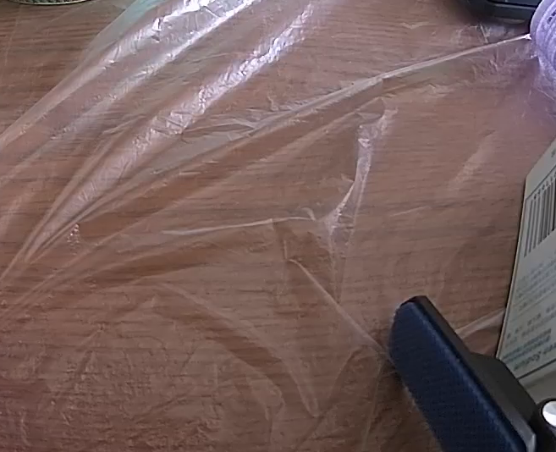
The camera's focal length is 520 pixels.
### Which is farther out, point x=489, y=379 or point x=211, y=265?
Point x=211, y=265.

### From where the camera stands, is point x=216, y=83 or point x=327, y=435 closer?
Point x=327, y=435.

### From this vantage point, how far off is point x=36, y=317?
10.7 cm.

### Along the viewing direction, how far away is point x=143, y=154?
13.2 cm.

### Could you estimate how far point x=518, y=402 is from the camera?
8.1 cm.

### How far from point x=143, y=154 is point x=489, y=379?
9.9 cm.

